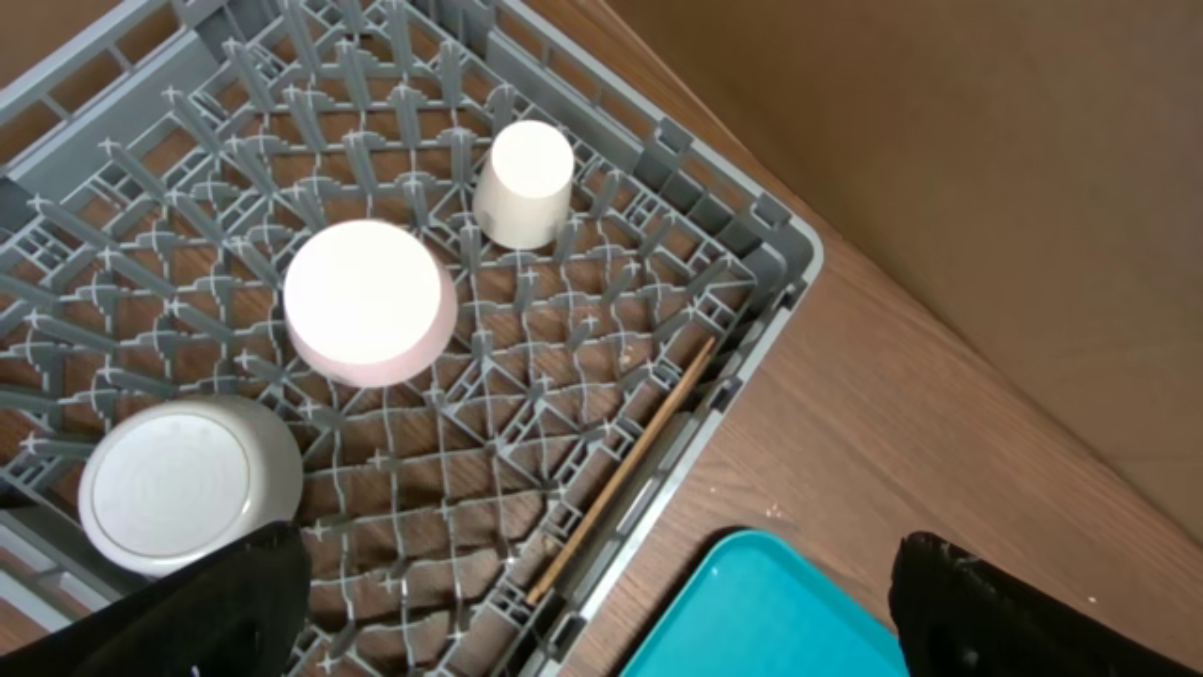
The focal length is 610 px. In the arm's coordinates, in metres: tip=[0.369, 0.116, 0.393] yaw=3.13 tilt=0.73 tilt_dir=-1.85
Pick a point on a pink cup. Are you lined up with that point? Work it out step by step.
Pink cup: at (369, 288)
Where the gripper would land if it went straight down: (480, 501)
Error right in the image ≈ -0.084 m
Error up in the image ≈ 0.136 m
Image right, in the arm's axes = (cos(yaw), sin(yaw)) = (cos(3.13), sin(3.13)) = (-1.000, 0.012)
Image up, in the arm's axes = (-sin(yaw), cos(yaw)) = (-0.012, -1.000)
Move = error right × image right + error up × image up = -0.084 × (-1.000, 0.012) + 0.136 × (-0.012, -1.000) = (0.082, -0.137) m
Target = tip + move = (0.369, 0.116) + (0.082, -0.137) = (0.451, -0.021) m
Length of the move = √(0.082² + (-0.137)²) = 0.160 m
Lined up (within 0.02 m)? 0.160 ≥ 0.02, so no
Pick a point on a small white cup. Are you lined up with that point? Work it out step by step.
Small white cup: at (194, 476)
Where the gripper would land if it went straight down: (480, 501)
Error right in the image ≈ -0.168 m
Error up in the image ≈ 0.014 m
Image right, in the arm's axes = (cos(yaw), sin(yaw)) = (cos(3.13), sin(3.13)) = (-1.000, 0.012)
Image up, in the arm's axes = (-sin(yaw), cos(yaw)) = (-0.012, -1.000)
Move = error right × image right + error up × image up = -0.168 × (-1.000, 0.012) + 0.014 × (-0.012, -1.000) = (0.168, -0.016) m
Target = tip + move = (0.369, 0.116) + (0.168, -0.016) = (0.537, 0.100) m
Length of the move = √(0.168² + (-0.016)²) = 0.169 m
Lined up (within 0.02 m)? 0.169 ≥ 0.02, so no
